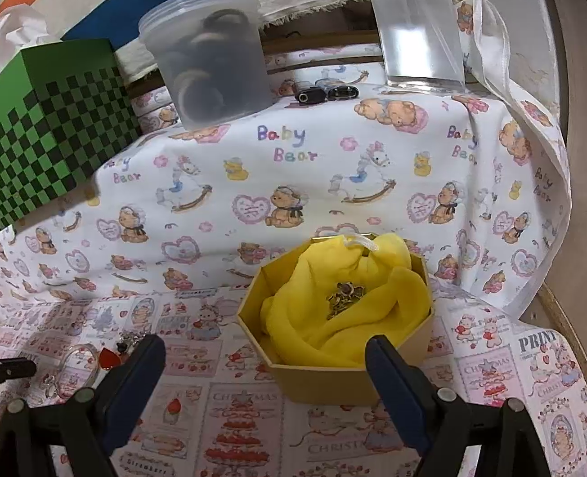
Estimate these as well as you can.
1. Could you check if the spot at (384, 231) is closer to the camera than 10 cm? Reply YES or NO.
NO
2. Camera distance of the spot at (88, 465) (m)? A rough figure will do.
I'd estimate 0.03 m.
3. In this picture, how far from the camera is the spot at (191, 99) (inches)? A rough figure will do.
The depth is 7 in.
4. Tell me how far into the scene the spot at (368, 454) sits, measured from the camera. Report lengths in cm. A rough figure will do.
11 cm.
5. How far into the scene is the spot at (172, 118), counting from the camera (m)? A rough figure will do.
Depth: 0.26 m.
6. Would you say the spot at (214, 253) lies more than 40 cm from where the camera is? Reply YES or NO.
NO
